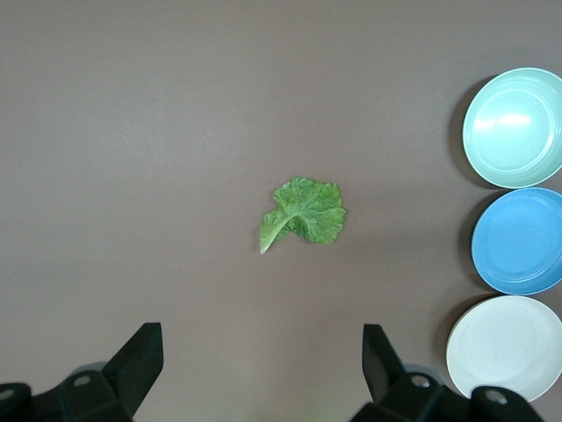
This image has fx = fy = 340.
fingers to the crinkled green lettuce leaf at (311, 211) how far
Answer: Roughly 0.445 m
